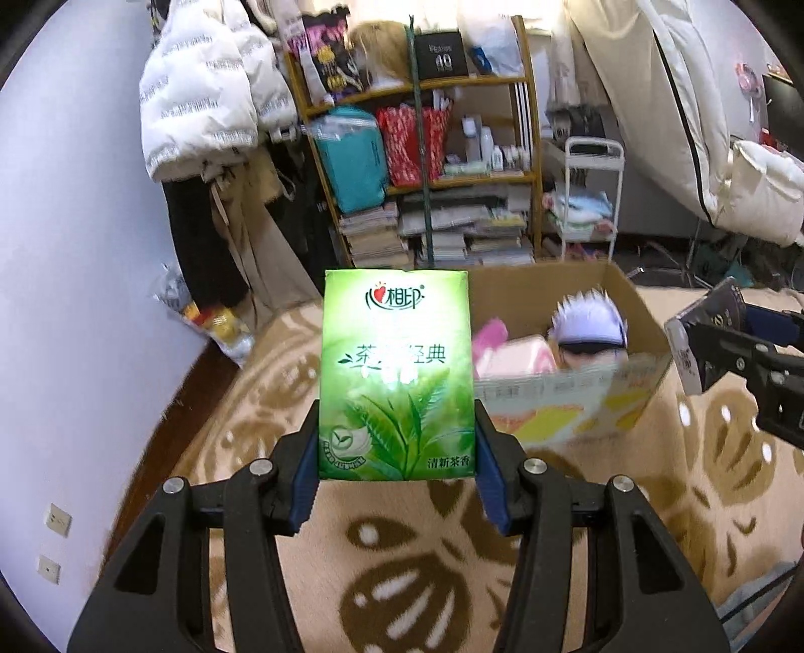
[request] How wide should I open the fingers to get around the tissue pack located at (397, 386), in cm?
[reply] Roughly 5.0cm.
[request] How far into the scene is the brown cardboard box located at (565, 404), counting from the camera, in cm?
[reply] 20.7cm.
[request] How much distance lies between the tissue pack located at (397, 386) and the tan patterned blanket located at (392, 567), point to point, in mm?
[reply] roughly 209mm
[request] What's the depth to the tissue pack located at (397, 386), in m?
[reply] The tissue pack located at (397, 386) sits about 0.097m away.
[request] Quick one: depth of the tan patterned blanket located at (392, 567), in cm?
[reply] The camera is 20.1cm from the tan patterned blanket located at (392, 567).
